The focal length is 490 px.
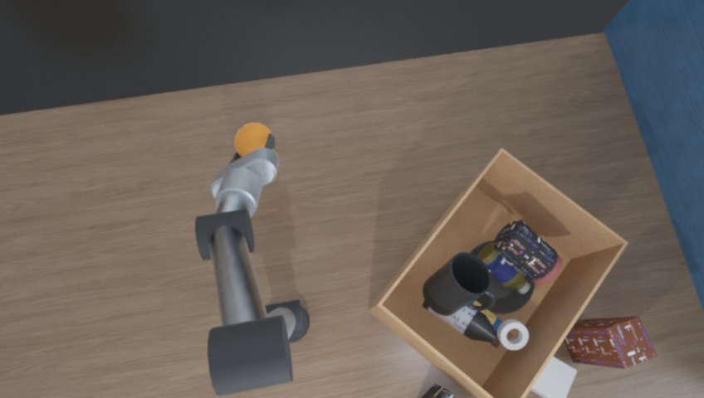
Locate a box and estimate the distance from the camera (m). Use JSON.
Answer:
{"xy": [609, 342], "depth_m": 0.926}

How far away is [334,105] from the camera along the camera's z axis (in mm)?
1232

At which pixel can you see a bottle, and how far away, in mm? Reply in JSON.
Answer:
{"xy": [503, 269], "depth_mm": 1070}

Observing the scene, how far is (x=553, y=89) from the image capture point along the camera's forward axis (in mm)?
1273

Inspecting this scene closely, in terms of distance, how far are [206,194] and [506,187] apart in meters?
0.69

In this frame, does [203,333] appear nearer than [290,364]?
No

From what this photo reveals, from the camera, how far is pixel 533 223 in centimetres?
113.9

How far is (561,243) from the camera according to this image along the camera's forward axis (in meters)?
1.12

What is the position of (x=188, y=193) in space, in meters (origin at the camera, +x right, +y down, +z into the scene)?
(-0.385, -0.013, 1.155)

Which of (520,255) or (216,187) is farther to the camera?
(520,255)

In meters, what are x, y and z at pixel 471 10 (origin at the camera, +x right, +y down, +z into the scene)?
(0.549, -0.871, 2.270)

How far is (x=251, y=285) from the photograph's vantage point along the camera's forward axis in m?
0.56

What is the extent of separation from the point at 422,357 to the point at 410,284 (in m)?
0.16

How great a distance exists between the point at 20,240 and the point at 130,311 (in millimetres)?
304

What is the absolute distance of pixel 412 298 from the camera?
111.4 centimetres

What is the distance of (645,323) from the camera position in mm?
1126

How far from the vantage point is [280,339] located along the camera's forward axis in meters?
0.47

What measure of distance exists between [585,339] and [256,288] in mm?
762

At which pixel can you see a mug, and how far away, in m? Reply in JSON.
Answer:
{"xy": [451, 293], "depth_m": 0.923}

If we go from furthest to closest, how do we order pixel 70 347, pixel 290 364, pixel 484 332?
1. pixel 70 347
2. pixel 484 332
3. pixel 290 364
